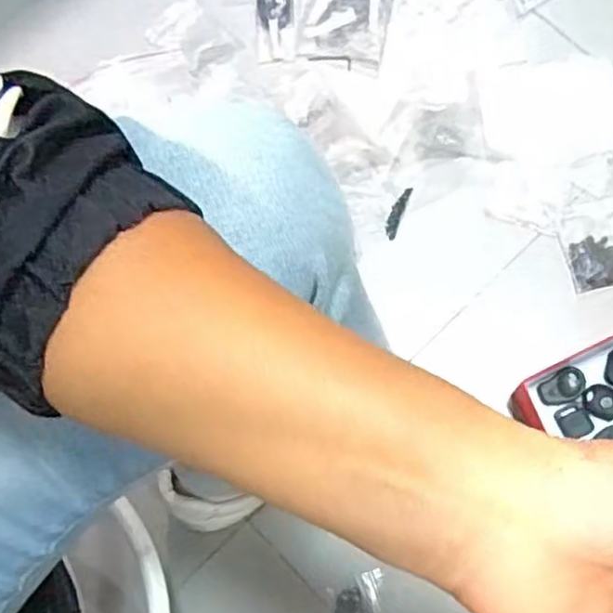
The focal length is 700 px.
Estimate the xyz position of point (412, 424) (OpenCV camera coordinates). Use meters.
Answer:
(0.029, 0.032, 0.183)

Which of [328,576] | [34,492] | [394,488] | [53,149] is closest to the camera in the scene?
[394,488]

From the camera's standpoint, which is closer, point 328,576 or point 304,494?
point 304,494

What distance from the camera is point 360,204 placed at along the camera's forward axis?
729 mm

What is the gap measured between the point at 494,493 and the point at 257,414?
0.07 meters

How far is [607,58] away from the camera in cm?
73.8

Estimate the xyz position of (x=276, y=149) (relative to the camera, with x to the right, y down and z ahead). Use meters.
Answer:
(-0.010, -0.055, 0.261)

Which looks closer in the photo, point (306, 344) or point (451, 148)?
point (306, 344)

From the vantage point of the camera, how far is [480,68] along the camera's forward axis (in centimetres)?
74.7

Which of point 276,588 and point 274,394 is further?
point 276,588

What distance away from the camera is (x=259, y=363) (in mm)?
190

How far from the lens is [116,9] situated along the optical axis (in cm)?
88.9

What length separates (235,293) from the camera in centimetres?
20.3

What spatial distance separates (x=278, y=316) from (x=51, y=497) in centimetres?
16.6

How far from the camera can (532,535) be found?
0.557 feet

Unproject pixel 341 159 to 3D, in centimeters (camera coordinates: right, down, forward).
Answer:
(3.8, -14.9, 73.7)

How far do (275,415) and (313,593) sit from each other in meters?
0.50

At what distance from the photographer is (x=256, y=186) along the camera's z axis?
0.821ft

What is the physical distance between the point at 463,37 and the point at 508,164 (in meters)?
0.15

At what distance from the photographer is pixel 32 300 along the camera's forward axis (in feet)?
0.64

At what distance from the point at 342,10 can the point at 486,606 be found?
73.5 centimetres

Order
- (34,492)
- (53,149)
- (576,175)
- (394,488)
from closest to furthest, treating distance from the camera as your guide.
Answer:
(394,488) < (53,149) < (34,492) < (576,175)

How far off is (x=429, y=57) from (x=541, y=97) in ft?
0.41
